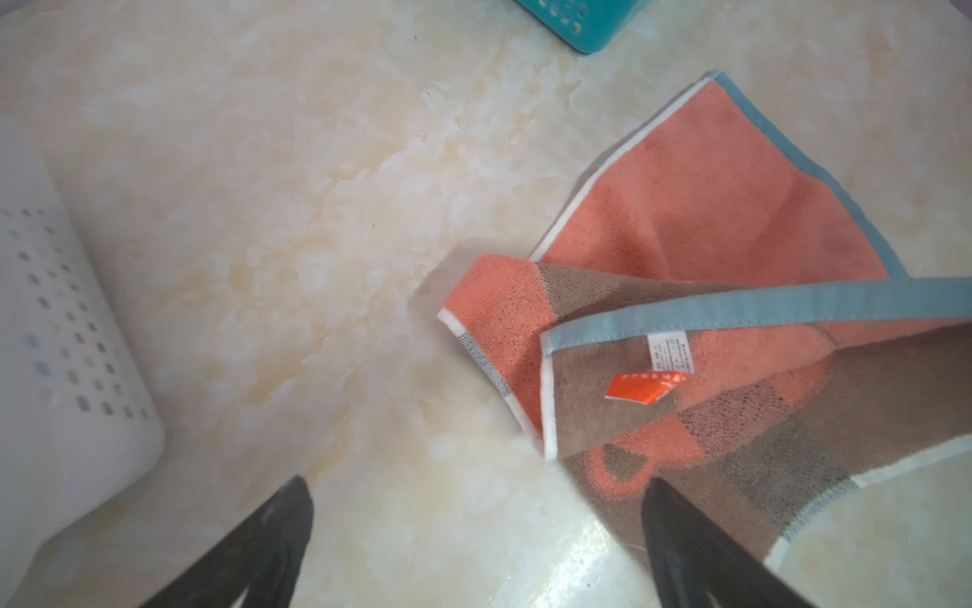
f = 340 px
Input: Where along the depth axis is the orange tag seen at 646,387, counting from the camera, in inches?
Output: Roughly 6.0 in.
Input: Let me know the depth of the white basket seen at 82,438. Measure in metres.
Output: Maybe 0.119 m.
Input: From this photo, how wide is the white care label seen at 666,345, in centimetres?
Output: It measures about 1.7 cm.
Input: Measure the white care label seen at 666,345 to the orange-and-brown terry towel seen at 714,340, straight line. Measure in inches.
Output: It comes to 0.8 in.
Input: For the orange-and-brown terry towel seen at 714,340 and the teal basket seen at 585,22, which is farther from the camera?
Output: The teal basket, by depth.
